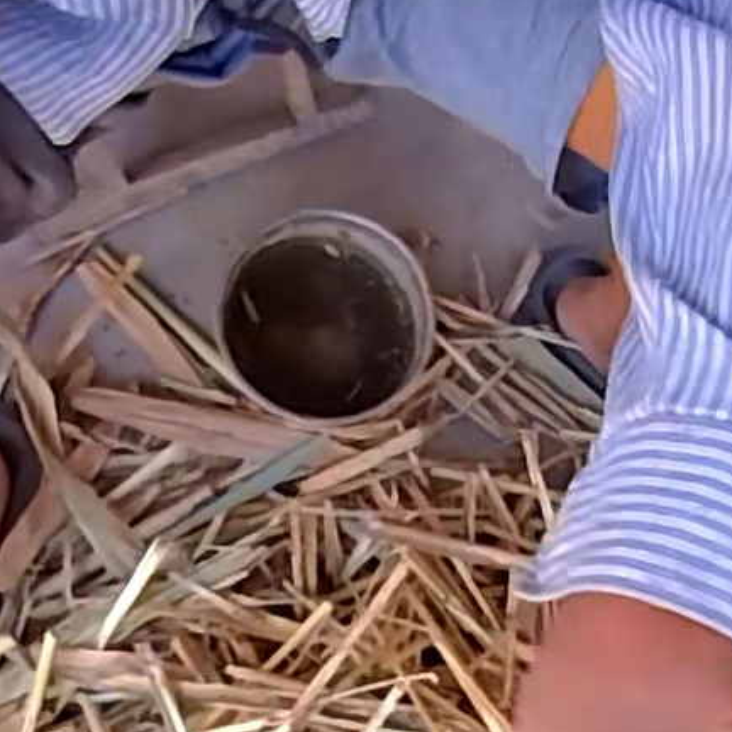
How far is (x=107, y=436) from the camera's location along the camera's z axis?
0.807 meters

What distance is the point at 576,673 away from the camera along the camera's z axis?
29.0 cm

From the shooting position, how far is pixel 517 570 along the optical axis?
2.414ft

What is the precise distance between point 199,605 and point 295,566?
76mm

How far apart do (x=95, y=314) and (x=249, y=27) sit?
0.389 metres

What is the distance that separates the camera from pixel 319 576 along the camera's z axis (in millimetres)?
793

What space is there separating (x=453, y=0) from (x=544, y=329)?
1.306 ft

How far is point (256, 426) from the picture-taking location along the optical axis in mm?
821

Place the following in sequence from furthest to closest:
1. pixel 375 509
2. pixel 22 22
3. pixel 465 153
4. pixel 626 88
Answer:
pixel 465 153
pixel 375 509
pixel 22 22
pixel 626 88

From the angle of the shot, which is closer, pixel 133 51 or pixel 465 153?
pixel 133 51

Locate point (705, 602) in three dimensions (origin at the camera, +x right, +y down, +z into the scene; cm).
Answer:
(9.2, 6.4, 29.2)

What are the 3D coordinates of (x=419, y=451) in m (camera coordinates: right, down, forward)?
(0.042, 0.067, 0.835)

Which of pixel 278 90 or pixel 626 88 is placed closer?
pixel 626 88

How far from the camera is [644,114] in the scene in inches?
14.63

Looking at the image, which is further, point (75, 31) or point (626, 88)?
point (75, 31)

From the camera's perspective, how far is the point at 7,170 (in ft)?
1.583

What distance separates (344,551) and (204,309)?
22.3 centimetres

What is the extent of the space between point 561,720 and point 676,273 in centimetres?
14.6

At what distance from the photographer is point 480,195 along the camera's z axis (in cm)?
89.4

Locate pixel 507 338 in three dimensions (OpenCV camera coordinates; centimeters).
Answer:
(11.4, -2.3, 85.3)

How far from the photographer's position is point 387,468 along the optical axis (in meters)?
0.827

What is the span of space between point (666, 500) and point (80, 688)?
53.7 centimetres

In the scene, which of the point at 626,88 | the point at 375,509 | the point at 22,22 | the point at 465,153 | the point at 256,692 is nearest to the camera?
the point at 626,88
